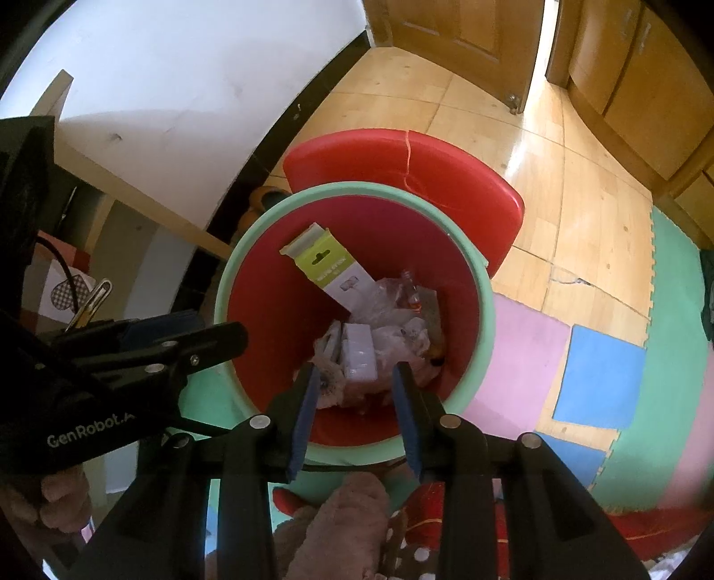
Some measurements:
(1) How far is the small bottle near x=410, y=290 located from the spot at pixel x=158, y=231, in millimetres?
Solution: 699
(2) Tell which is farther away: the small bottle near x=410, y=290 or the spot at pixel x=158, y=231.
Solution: spot at pixel x=158, y=231
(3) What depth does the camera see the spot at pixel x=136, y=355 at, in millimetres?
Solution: 74
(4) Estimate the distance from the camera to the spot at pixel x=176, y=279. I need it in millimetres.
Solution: 728
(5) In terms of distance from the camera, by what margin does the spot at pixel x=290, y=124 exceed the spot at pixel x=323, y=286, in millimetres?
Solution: 573
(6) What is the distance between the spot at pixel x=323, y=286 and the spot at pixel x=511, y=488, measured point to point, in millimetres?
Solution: 275
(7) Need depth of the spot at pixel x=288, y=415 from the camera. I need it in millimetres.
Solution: 84
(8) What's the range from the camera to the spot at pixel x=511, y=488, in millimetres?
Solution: 56
